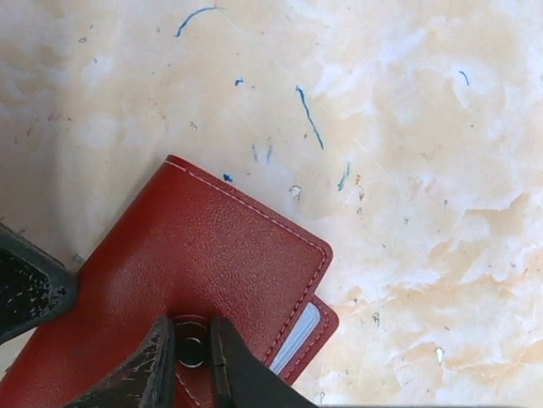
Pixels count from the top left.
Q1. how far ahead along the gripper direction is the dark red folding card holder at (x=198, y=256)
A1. It's 1.9 centimetres.

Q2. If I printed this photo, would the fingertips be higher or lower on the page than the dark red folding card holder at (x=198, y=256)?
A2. The fingertips are lower in the photo.

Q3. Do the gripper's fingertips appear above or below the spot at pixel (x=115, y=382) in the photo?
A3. In the photo, the gripper's fingertips are above the spot at pixel (x=115, y=382).

